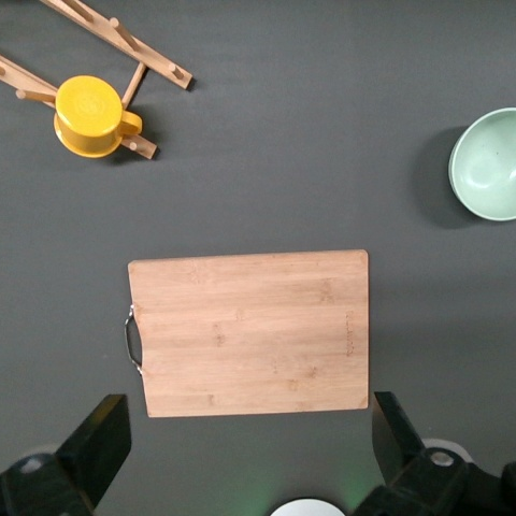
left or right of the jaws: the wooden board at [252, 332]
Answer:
Left.
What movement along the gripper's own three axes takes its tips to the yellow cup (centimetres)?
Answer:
Left 19.0 centimeters, up 19.3 centimeters, forward 30.2 centimeters.
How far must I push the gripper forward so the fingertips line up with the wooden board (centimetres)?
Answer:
~42.5 centimeters.
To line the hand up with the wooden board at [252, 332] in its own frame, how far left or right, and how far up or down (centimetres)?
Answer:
Left 2.8 centimeters, down 7.5 centimeters.
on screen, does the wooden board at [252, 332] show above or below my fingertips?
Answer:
Above.
